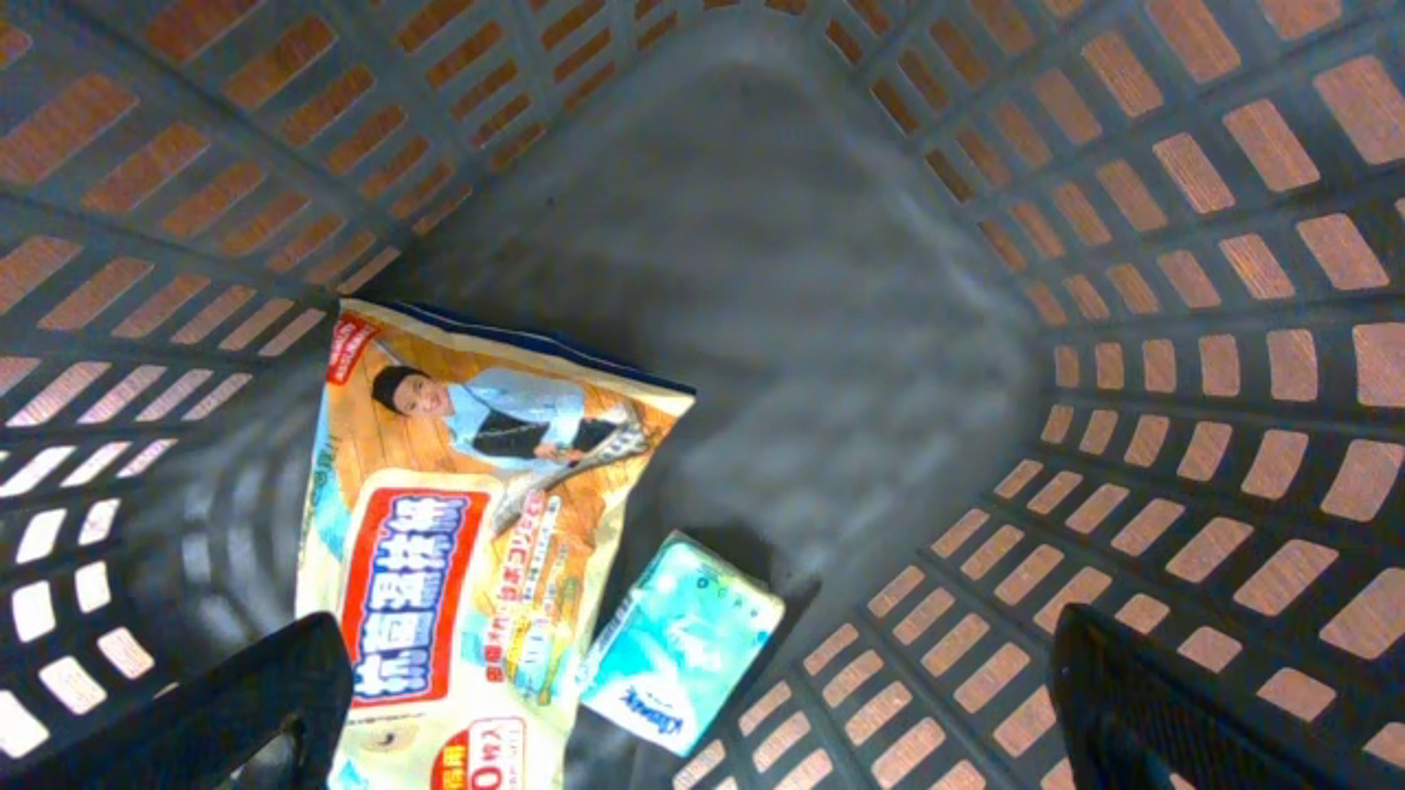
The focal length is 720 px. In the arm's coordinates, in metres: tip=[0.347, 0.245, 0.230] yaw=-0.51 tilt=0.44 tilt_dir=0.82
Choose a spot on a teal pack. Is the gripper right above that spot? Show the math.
Teal pack: at (681, 644)
Spot straight below the gripper: (650, 462)
Offset right in the picture ~ 0.012 m
Offset up in the picture ~ -0.070 m
Picture right, in the arm's axes = (cos(yaw), sin(yaw)) = (cos(-0.51), sin(-0.51)) = (0.873, -0.488)
Picture up, in the arm's axes = (-sin(yaw), cos(yaw)) = (0.488, 0.873)
Move = offset right * picture right + offset up * picture up = 0.012 * (0.873, -0.488) + (-0.070) * (0.488, 0.873) = (-0.024, -0.067) m
New position = tip + move = (0.347, 0.245) + (-0.024, -0.067) = (0.323, 0.178) m
Distance to move = sqrt((-0.024)**2 + (-0.067)**2) = 0.071 m
Lined up (within 0.02 m)? 0.071 >= 0.02, so no
